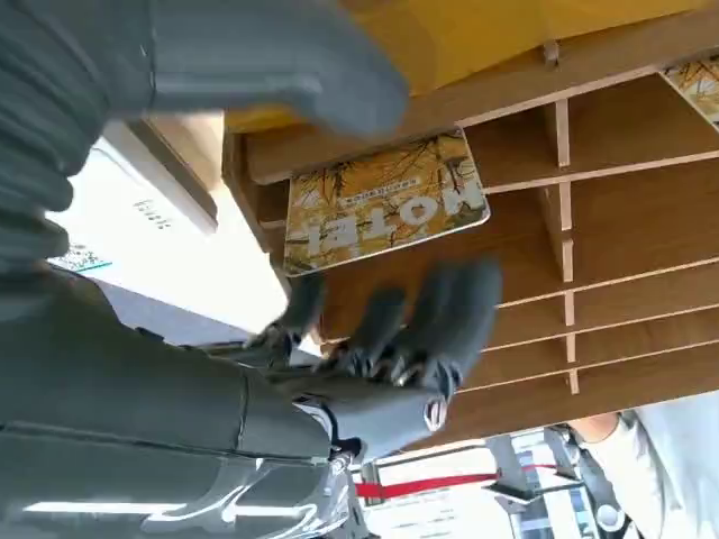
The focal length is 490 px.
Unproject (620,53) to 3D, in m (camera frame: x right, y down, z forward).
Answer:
(0.073, -0.061, 0.130)

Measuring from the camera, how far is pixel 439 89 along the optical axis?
144mm

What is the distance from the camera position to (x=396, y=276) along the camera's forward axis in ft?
0.662

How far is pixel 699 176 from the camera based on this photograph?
184mm

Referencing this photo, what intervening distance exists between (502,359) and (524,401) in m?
0.034

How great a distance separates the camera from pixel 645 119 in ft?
0.498

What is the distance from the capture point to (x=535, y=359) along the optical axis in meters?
0.217

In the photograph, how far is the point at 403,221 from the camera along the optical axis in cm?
12.4

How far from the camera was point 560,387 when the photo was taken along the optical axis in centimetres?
23.4

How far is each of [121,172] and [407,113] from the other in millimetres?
122

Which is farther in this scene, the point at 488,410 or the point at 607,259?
the point at 488,410

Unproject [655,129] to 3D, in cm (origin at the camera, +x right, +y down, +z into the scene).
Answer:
(9.6, -4.5, 14.9)

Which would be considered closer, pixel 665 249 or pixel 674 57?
pixel 674 57

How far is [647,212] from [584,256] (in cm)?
3.2

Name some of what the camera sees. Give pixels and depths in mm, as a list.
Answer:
- rack (654, 203): 185 mm
- yellow card (384, 200): 132 mm

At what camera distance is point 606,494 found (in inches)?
60.04

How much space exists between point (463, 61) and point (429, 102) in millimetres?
16
